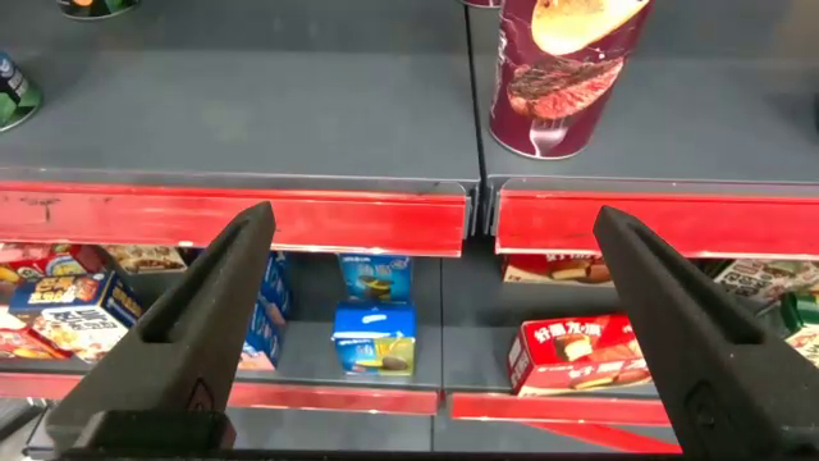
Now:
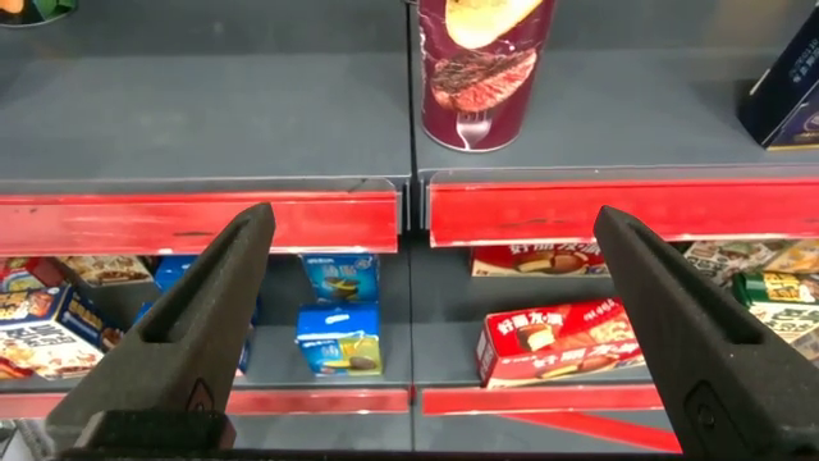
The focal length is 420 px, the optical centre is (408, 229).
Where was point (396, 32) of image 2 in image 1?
[458, 34]
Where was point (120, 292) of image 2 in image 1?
[158, 281]
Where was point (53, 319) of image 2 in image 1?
[98, 304]
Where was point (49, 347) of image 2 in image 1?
[91, 331]
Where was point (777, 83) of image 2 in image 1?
out of view
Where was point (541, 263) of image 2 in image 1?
[576, 271]
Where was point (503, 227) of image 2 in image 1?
[570, 236]
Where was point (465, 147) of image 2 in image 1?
[535, 154]
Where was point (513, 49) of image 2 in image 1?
[603, 57]
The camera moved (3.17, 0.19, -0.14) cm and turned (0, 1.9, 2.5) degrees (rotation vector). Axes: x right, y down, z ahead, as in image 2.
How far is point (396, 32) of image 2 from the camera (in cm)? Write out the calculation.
Same point in image 1: (458, 34)
Lens distortion: small
Corrected for the turn = (458, 34) rotated by (0, -1.9, -2.5) degrees = (435, 33)
Disparity in x = 435 - 396 = 39 px
Pixels from centre = 435 - 408 = 27 px
Depth = (focal length · move right - pixels from centre · move ahead) / disparity = (420 · 3.17 - 27 · (-0.14)) / 39 = (1331.4 - (-3.78)) / 39 = 1335.18 / 39 = 34.2 cm
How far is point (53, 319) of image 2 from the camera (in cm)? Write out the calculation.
Same point in image 1: (98, 304)
Lens distortion: small
Corrected for the turn = (98, 304) rotated by (0, -1.9, -2.5) degrees = (80, 320)
Disparity in x = 80 - 53 = 27 px
Pixels from centre = 80 - 408 = -328 px
Depth = (focal length · move right - pixels from centre · move ahead) / disparity = (420 · 3.17 - (-328) · (-0.14)) / 27 = (1331.4 - 45.92) / 27 = 1285.48 / 27 = 47.6 cm
